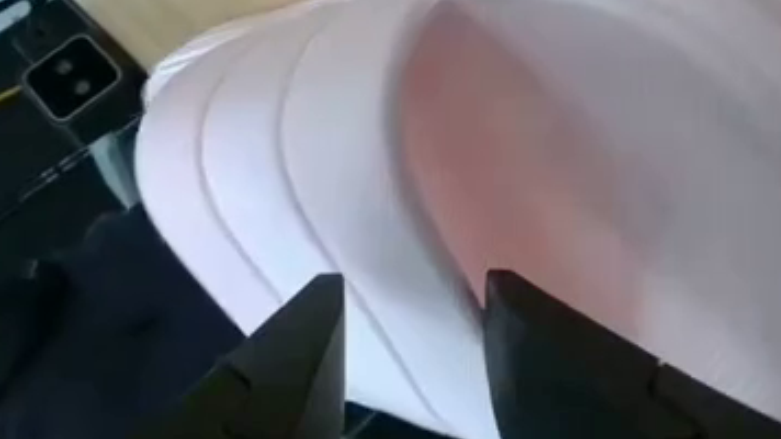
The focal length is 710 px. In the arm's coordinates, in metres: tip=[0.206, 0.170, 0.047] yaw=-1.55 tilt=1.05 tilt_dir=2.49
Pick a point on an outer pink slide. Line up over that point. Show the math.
Outer pink slide: pixel (610, 102)
Where the gripper would land: (449, 267)
Error right in the image: about 0.001 m
Error up in the image: about 0.018 m
Image right, in the arm's axes = (cos(yaw), sin(yaw)) = (cos(-1.55), sin(-1.55)) = (0.021, -1.000)
Image up, in the arm's axes = (-sin(yaw), cos(yaw)) = (1.000, 0.021)
Move = error right * image right + error up * image up = 0.001 * (0.021, -1.000) + 0.018 * (1.000, 0.021) = (0.018, -0.001) m
Target = tip + move = (0.206, 0.170) + (0.018, -0.001) = (0.224, 0.169) m
Length of the move = sqrt(0.018^2 + (-0.001)^2) = 0.018 m
Already lined up (within 0.02 m)? 0.018 < 0.02, so yes
